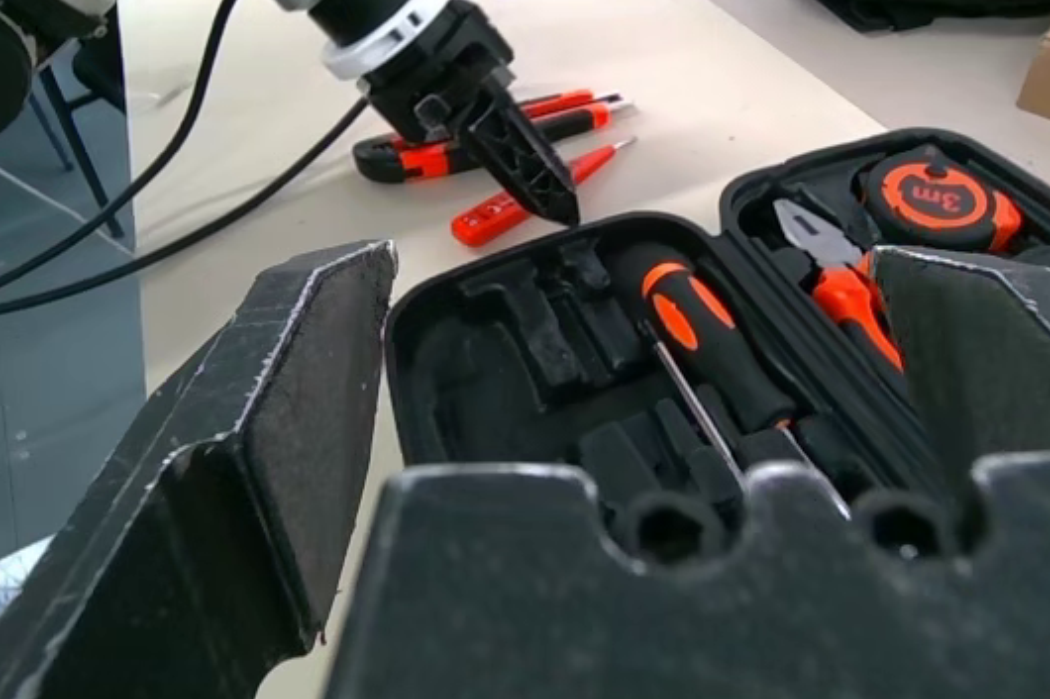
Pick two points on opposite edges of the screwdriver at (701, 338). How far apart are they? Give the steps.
Physical size ≈ 2.5 cm
Opposite edges: (680, 357), (729, 314)
Apparent size = √((729 - 680)² + (357 - 314)²) = 65 px
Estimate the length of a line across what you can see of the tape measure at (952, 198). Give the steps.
Physical size ≈ 6.2 cm
Opposite edges: (866, 189), (1015, 206)
Apparent size = √((1015 - 866)² + (206 - 189)²) = 150 px
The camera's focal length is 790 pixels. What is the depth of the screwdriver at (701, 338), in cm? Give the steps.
Distance = focal length · physical size / apparent size = 790 · 2.5 / 65 = 30.4 cm
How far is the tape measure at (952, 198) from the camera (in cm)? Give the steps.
Distance = focal length · physical size / apparent size = 790 · 6.2 / 150 = 32.7 cm
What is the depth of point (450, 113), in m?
0.32
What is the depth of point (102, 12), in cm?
29.9
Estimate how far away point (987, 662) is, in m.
0.04
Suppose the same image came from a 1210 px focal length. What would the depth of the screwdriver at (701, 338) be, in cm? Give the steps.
Distance = focal length · physical size / apparent size = 1210 · 2.5 / 65 = 46.5 cm
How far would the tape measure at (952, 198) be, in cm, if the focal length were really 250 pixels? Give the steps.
Distance = focal length · physical size / apparent size = 250 · 6.2 / 150 = 10.3 cm
